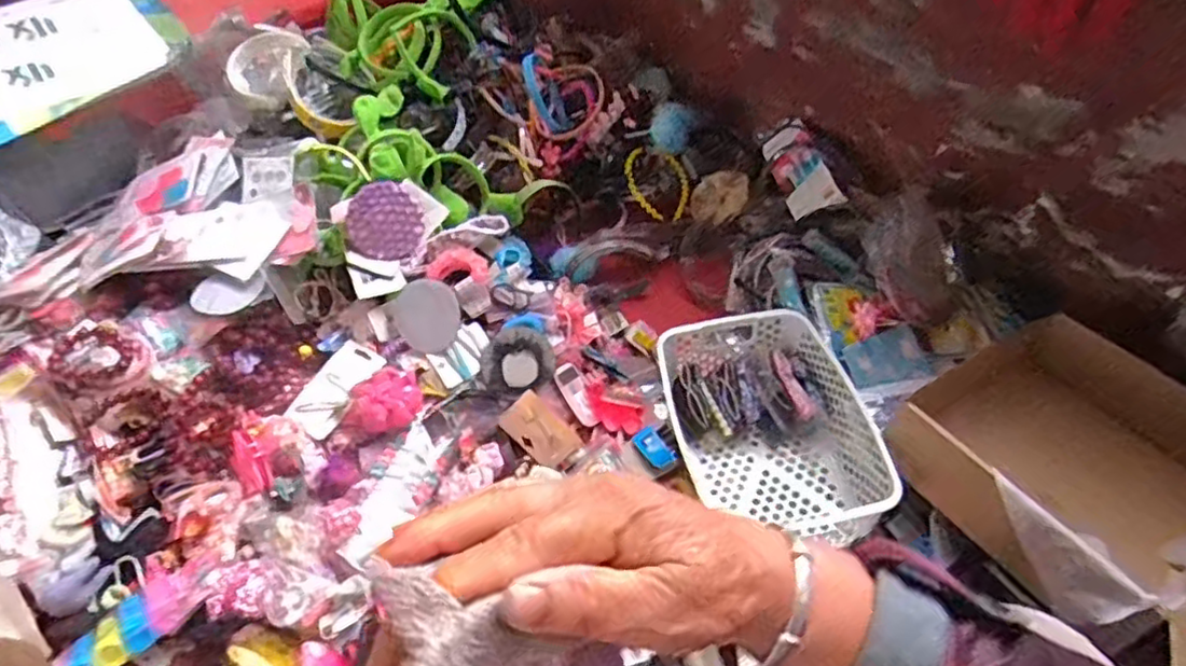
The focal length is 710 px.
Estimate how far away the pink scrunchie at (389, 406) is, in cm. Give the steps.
Edges: (349, 401), (424, 401)
Actual size ≈ 9.0 cm
Size in pixels = 424 - 349 = 75 px
Depth = focal length × actual size / size in pixels = 710 × 9.0 / 75 = 85.2 cm
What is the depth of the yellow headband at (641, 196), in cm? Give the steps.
Edges: (666, 155), (666, 220)
Actual size ≈ 10.8 cm
Size in pixels = 220 - 155 = 65 px
Depth = focal length × actual size / size in pixels = 710 × 10.8 / 65 = 118.0 cm
